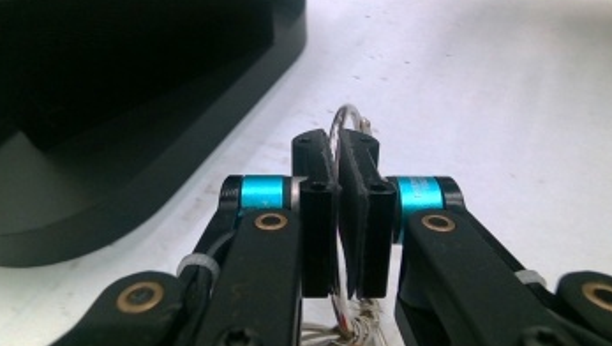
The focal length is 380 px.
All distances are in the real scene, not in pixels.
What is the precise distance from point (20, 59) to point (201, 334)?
21.8cm

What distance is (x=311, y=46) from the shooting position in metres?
0.303

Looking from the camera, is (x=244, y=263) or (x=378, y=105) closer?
(x=244, y=263)

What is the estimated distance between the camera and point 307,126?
0.795 feet

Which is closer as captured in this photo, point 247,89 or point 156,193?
point 156,193

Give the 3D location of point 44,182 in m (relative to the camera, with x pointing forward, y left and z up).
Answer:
(0.217, 0.152, -0.006)

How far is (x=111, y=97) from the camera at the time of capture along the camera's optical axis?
24.5 centimetres

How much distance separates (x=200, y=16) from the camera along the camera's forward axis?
251 millimetres

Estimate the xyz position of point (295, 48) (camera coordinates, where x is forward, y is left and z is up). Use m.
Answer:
(0.282, 0.008, 0.093)

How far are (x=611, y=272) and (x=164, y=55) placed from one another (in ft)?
0.901

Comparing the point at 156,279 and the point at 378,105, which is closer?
the point at 156,279

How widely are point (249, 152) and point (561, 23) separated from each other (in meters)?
0.283

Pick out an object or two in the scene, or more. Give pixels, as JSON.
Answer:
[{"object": "thin wire ring", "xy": [350, 119]}]

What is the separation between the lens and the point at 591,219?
7.62 inches

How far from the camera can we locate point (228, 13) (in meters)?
0.264

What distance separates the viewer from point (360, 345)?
0.150 metres

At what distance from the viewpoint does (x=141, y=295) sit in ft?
0.193

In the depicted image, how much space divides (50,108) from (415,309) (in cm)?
23.7
